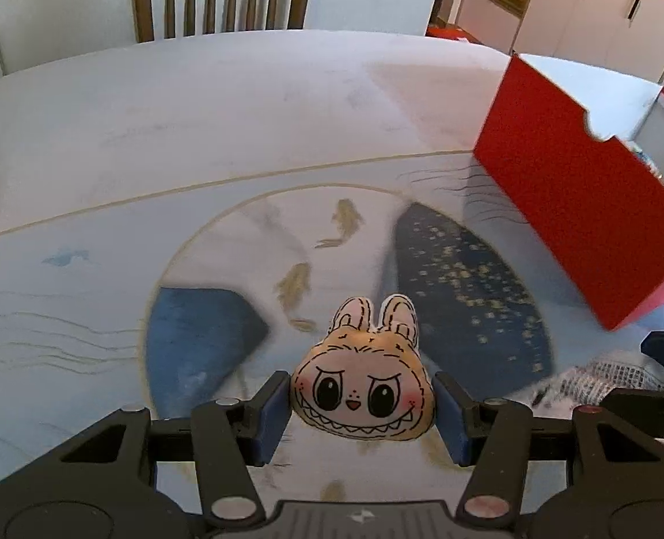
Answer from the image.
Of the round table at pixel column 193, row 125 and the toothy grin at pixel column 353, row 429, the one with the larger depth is the round table.
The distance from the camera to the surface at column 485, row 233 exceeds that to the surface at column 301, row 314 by 6 cm.
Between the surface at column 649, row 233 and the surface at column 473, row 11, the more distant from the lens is the surface at column 473, row 11.
